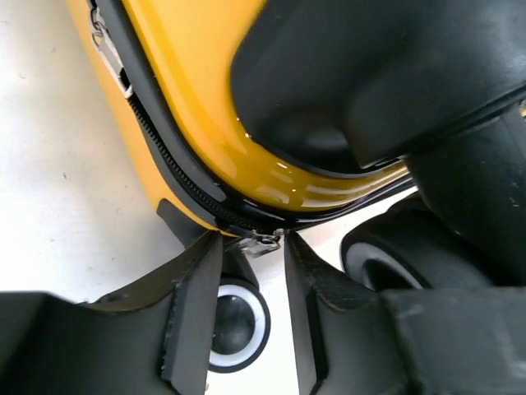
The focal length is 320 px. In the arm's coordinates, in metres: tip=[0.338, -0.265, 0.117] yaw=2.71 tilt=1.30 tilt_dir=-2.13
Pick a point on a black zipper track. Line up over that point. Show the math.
Black zipper track: at (223, 214)
Going straight down, the gripper lands at: (252, 237)
Error right in the image ~ -0.020 m
Error up in the image ~ 0.003 m
Image right, in the arm's axes = (cos(yaw), sin(yaw)) = (cos(2.71), sin(2.71)) = (-0.908, 0.418)
Image up, in the arm's axes = (-sin(yaw), cos(yaw)) = (-0.418, -0.908)
Move = error right * image right + error up * image up = -0.020 * (-0.908, 0.418) + 0.003 * (-0.418, -0.908) = (0.017, -0.011) m
Target = tip + move = (0.338, -0.265) + (0.017, -0.011) = (0.355, -0.276) m
Distance to move = sqrt(0.017**2 + (-0.011)**2) = 0.02025 m
Lined up before moving (within 0.02 m)? 0.02025 >= 0.02, so no
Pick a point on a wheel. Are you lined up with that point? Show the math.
Wheel: at (251, 339)
Going straight down, the gripper lands at: (252, 237)
Error right in the image ~ 0.032 m
Error up in the image ~ -0.046 m
Image right, in the arm's axes = (cos(yaw), sin(yaw)) = (cos(2.71), sin(2.71)) = (-0.908, 0.418)
Image up, in the arm's axes = (-sin(yaw), cos(yaw)) = (-0.418, -0.908)
Move = error right * image right + error up * image up = 0.032 * (-0.908, 0.418) + (-0.046) * (-0.418, -0.908) = (-0.010, 0.055) m
Target = tip + move = (0.338, -0.265) + (-0.010, 0.055) = (0.328, -0.210) m
Distance to move = sqrt((-0.010)**2 + 0.055**2) = 0.056 m
Lined up (within 0.02 m)? 0.056 >= 0.02, so no
